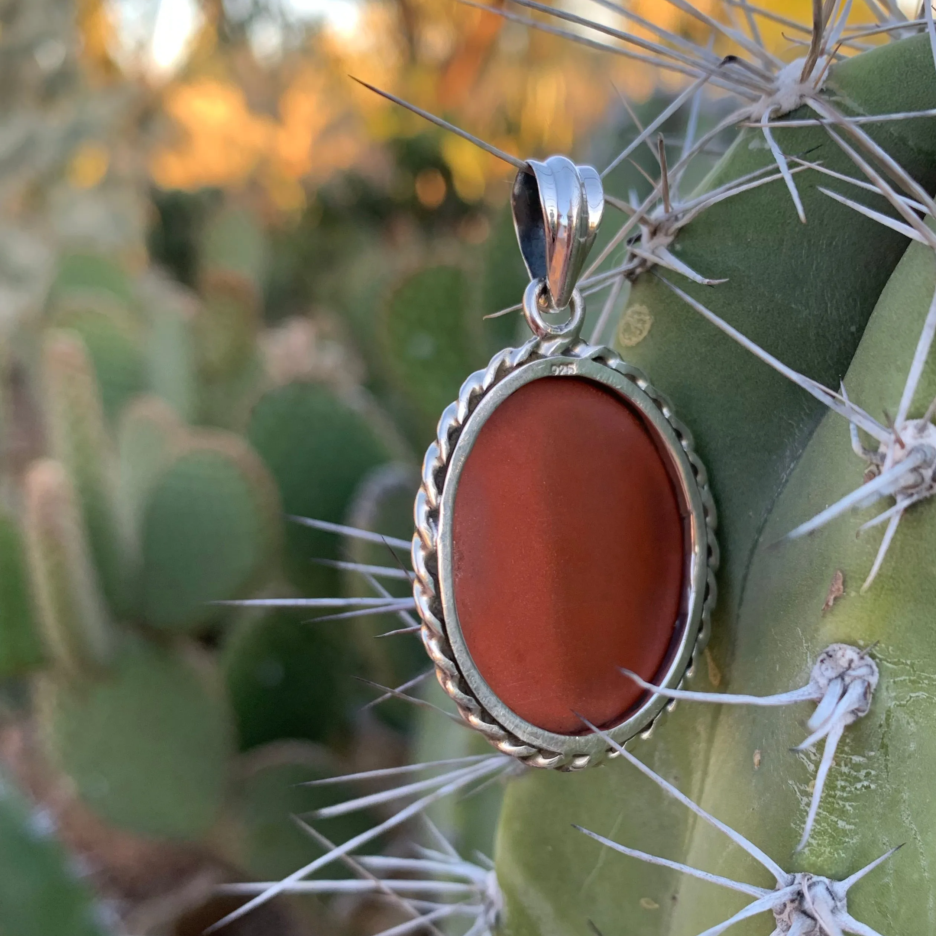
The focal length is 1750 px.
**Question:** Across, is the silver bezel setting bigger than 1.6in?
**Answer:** No

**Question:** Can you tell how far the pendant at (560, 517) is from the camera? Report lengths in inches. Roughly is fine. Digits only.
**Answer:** 5

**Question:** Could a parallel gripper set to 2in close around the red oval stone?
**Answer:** Yes

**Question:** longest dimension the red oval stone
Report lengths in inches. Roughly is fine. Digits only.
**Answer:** 1

